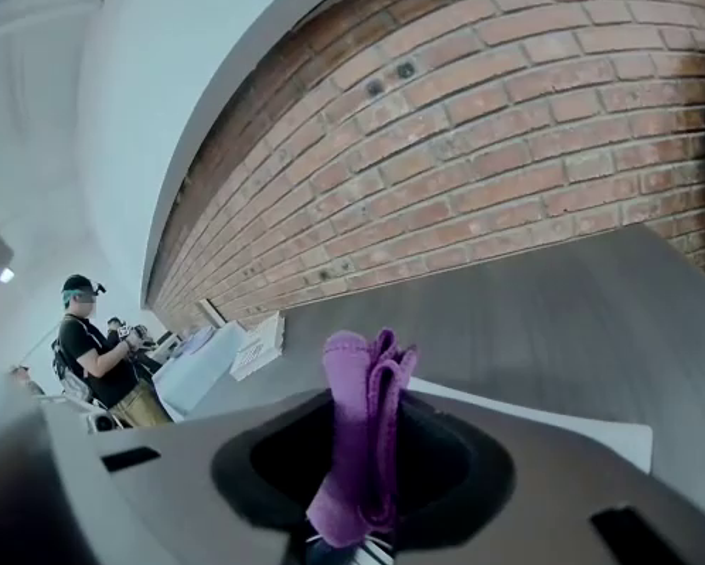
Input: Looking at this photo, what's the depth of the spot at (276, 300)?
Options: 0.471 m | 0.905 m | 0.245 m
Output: 0.905 m
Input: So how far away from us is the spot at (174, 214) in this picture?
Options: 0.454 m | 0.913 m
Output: 0.913 m
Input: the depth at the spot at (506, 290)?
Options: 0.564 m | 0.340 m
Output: 0.340 m
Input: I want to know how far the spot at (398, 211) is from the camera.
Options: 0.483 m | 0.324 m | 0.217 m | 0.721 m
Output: 0.483 m
